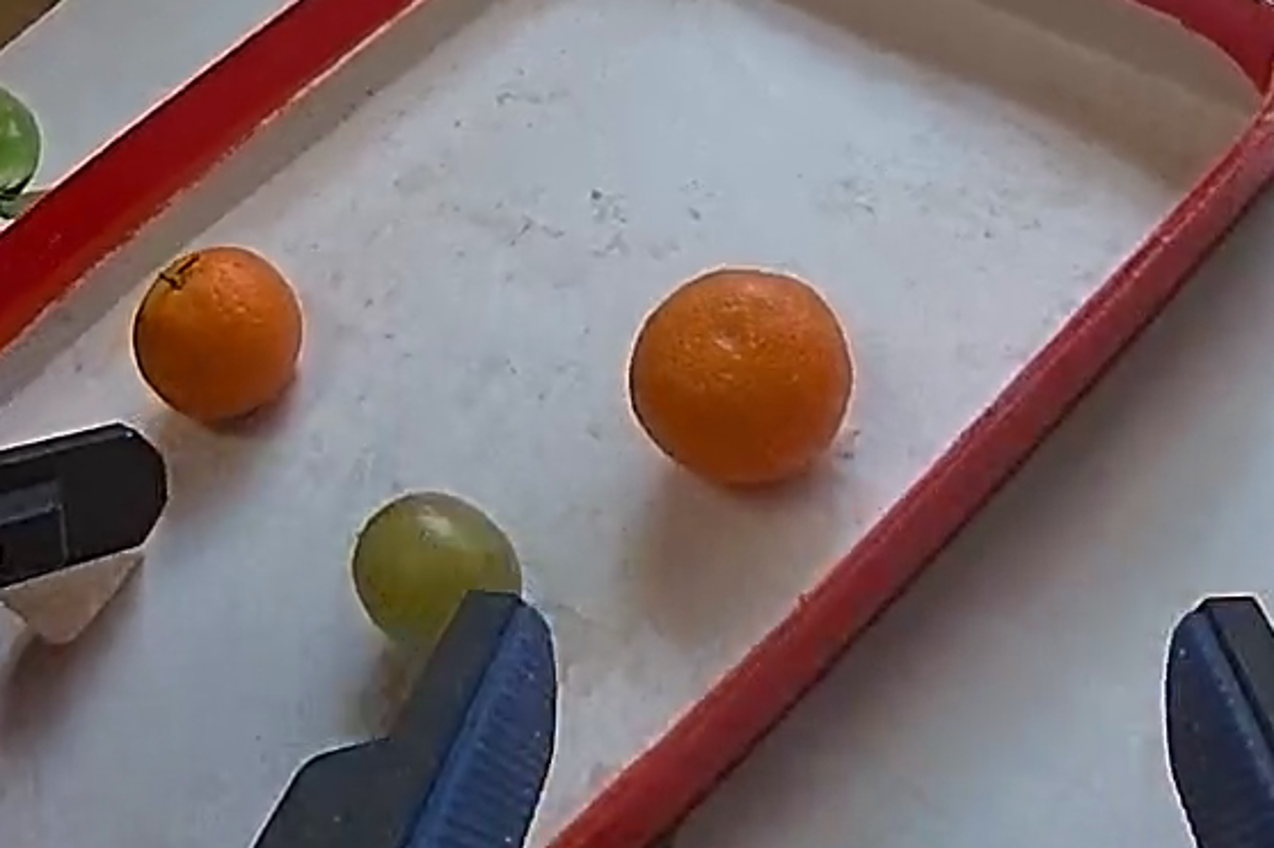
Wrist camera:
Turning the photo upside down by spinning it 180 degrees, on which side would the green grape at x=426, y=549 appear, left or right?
right
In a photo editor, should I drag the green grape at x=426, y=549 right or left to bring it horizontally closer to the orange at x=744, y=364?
right
